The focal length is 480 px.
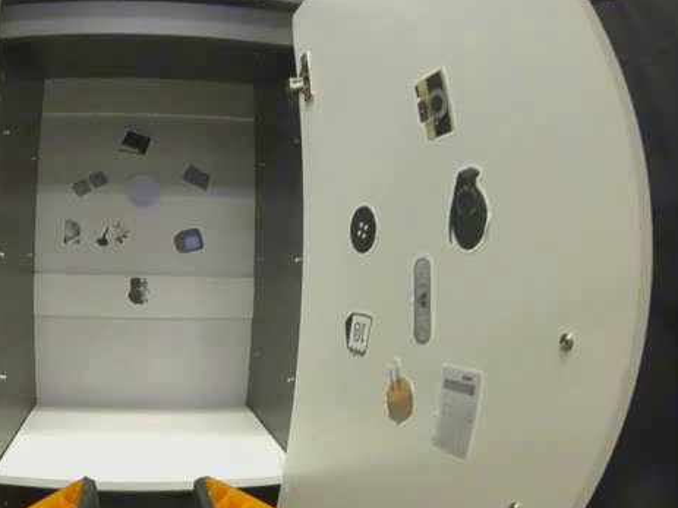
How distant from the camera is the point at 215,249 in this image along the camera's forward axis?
710 millimetres

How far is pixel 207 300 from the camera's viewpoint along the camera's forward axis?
0.698 meters

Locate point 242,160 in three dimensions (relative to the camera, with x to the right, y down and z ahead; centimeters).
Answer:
(-14.6, -17.1, 74.1)

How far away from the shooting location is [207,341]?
69.4 cm

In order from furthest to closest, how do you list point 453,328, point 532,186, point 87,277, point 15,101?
point 87,277, point 15,101, point 453,328, point 532,186

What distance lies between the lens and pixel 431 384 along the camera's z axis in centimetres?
28.5

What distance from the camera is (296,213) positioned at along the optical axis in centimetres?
54.6

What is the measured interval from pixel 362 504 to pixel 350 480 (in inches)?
1.11

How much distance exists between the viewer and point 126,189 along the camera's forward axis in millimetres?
663

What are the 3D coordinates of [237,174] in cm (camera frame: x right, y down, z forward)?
(-15.3, -14.3, 73.6)

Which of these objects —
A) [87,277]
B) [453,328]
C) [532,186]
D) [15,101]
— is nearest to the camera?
[532,186]

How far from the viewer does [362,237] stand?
0.376 metres

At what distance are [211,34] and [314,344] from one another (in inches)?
15.27

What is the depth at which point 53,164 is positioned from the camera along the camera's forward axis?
61.6 cm

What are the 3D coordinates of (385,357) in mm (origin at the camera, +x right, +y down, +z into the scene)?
(36, 82, 337)

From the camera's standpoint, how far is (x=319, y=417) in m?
0.416

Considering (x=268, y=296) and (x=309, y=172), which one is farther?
(x=268, y=296)

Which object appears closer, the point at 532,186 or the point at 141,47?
the point at 532,186

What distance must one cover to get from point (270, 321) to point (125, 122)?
1.360 feet

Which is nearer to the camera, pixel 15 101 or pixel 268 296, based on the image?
pixel 15 101

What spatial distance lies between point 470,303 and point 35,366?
2.035ft

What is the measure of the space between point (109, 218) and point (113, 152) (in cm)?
12.1

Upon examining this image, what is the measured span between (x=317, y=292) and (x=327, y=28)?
0.937ft
